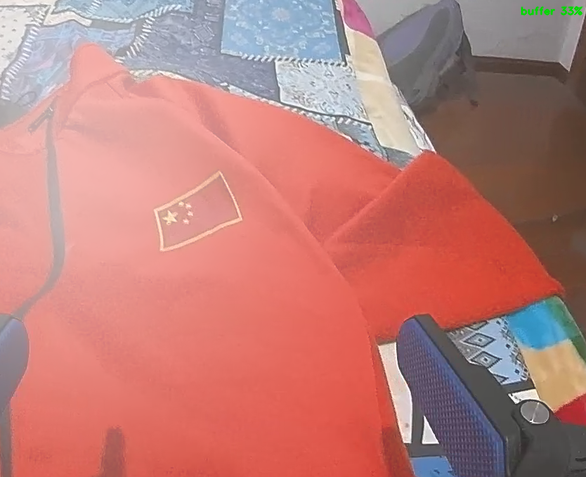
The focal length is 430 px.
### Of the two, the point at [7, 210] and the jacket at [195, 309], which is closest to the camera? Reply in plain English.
From the camera's viewpoint, the closer of the point at [7, 210] and the jacket at [195, 309] is the jacket at [195, 309].

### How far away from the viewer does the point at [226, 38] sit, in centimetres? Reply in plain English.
The distance between the lens and the point at [226, 38] is 61.2 centimetres.

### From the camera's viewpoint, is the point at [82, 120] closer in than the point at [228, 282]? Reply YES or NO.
NO

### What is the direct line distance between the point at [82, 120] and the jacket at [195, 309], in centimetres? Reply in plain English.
The straight-line distance between the point at [82, 120] and the jacket at [195, 309] is 20.8 centimetres.

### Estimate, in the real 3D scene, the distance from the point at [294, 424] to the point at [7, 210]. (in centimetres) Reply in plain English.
The 3D distance between the point at [294, 424] and the point at [7, 210] comes to 28.8 centimetres.

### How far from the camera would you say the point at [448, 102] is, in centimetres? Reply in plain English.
The camera sees the point at [448, 102] at a depth of 151.0 centimetres.

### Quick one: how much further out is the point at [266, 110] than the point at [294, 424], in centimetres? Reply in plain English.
Along the viewing axis, the point at [266, 110] lies beyond the point at [294, 424] by 15.8 centimetres.

